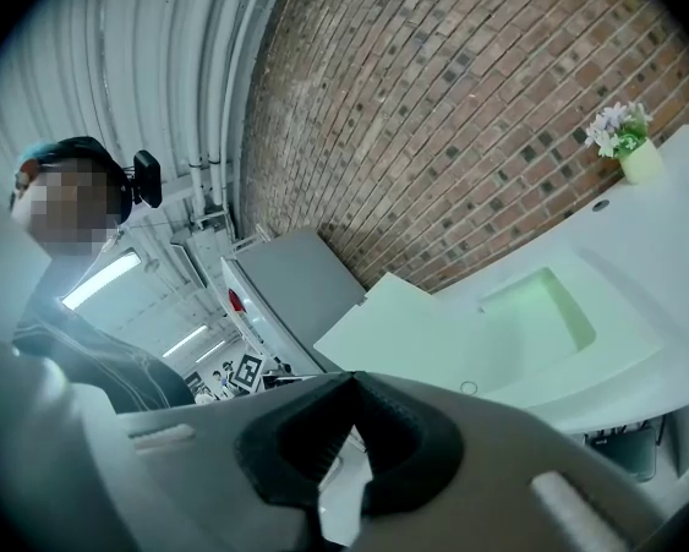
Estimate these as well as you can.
[request] Is the point at column 422, row 174 farther from the camera than the point at column 301, row 346?
A) Yes
B) No
[reply] B
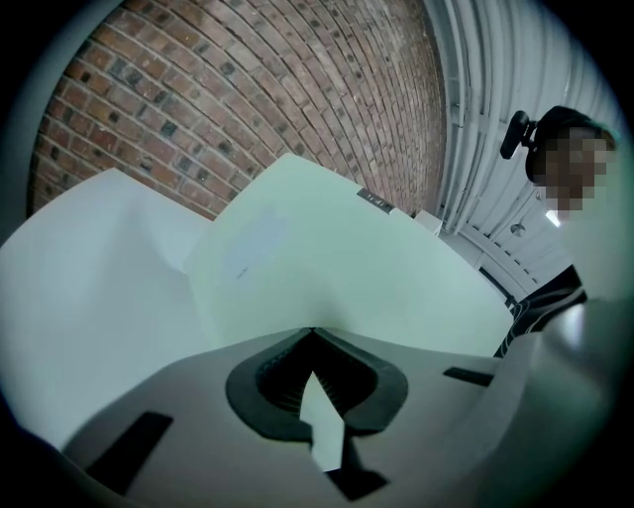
[request] Is the point at column 366, row 124 farther from the camera than the point at column 408, row 140?
A) No
B) Yes
[reply] A
